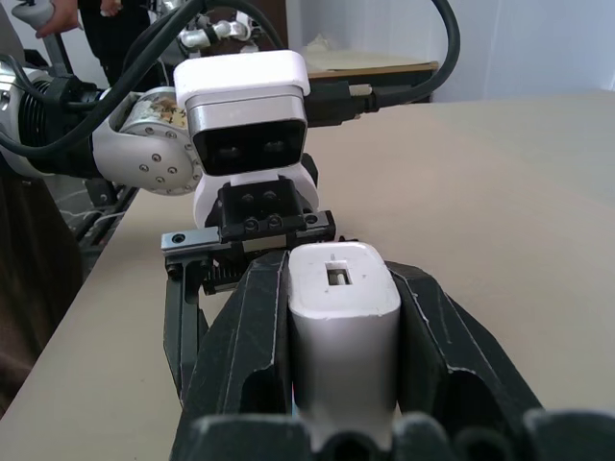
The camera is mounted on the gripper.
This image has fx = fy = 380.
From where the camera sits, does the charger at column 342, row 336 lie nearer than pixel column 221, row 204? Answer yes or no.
yes
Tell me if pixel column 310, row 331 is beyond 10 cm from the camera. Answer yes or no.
no
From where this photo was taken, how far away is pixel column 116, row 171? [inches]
9.4
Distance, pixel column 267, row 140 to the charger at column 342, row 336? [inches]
3.7
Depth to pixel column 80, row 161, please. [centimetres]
23.5
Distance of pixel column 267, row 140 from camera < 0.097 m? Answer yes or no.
no
